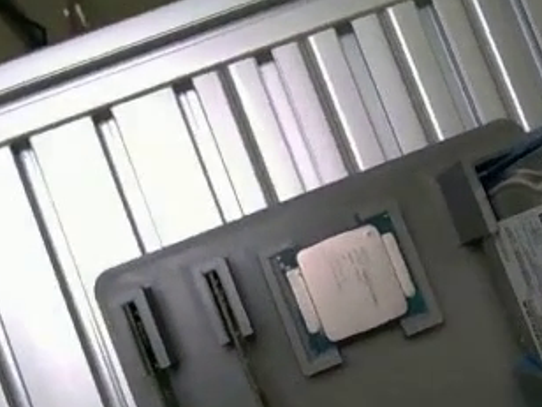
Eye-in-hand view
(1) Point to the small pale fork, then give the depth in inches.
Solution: There isn't a small pale fork in this view.
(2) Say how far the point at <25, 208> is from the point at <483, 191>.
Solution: 7.9 inches
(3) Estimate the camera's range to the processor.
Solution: 11.6 inches
